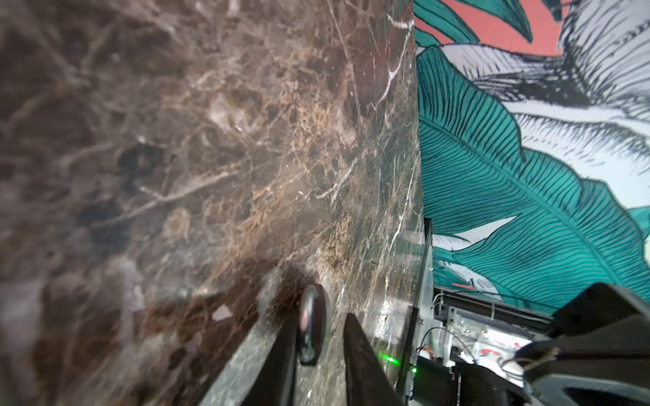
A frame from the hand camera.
Which is more close to camera, the surface at (217, 190) or the surface at (509, 314)? Answer in JSON.

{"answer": "surface at (217, 190)"}

Which is more close to camera, the surface at (366, 139) or the surface at (272, 127)? Answer in JSON.

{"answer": "surface at (272, 127)"}

Which is more close to camera, the surface at (491, 208) or the surface at (162, 31)? Answer in JSON.

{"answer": "surface at (162, 31)"}

Is the gap between the camera and the surface at (214, 78) smaller than 20 centimeters? Answer in JSON.

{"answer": true}

If I drew a straight line from the surface at (217, 190) to the surface at (272, 127), how long would it be, in centimeters? Answer in JSON.

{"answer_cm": 3.5}

How far apart are the surface at (491, 208) and the surface at (214, 78) in real space, point to point, in centimeters? Answer in JSON.

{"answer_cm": 56.4}

